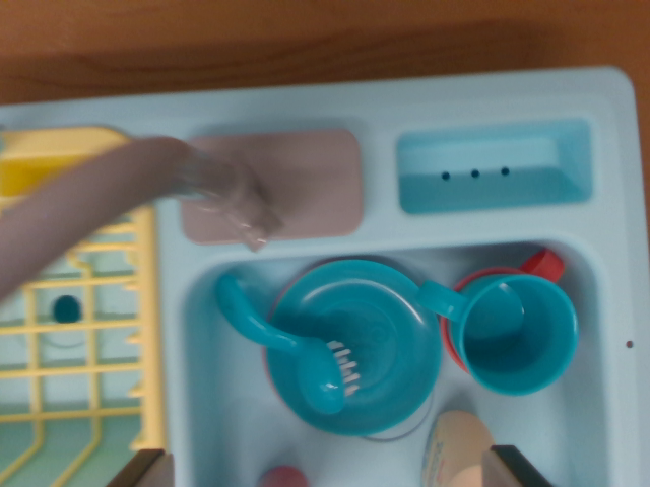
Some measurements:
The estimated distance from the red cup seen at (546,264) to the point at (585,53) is 164 mm.
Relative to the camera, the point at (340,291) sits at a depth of 348 mm.
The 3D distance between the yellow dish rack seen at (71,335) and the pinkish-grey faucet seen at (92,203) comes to 236 mm.
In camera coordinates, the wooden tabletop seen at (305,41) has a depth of 399 mm.
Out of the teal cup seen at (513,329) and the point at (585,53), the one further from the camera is the point at (585,53).
